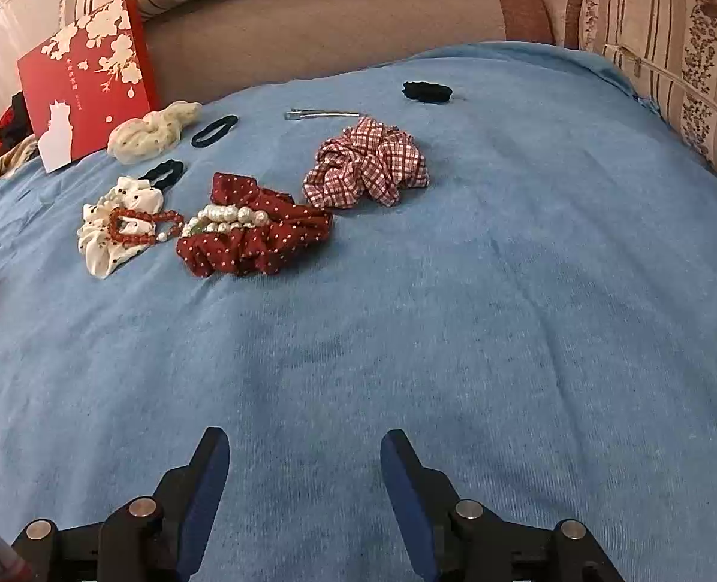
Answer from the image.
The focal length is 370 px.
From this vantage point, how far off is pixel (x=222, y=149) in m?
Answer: 0.32m
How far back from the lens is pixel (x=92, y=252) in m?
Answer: 0.23m
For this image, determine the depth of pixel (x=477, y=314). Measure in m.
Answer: 0.17m
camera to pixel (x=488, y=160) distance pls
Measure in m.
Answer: 0.25m
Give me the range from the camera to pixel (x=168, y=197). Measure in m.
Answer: 0.28m
